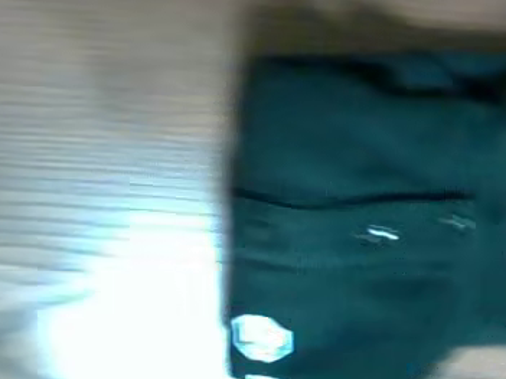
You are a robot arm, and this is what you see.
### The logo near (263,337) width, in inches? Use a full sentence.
The true width of the logo near (263,337) is 1.1 in.

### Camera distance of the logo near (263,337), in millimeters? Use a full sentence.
The logo near (263,337) lies at roughly 218 mm from the camera.

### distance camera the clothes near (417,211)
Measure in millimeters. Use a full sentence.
The estimated depth of the clothes near (417,211) from the camera is 199 mm.

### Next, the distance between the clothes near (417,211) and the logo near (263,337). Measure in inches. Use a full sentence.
The logo near (263,337) lies at a distance from the clothes near (417,211) of about 3.5 in.

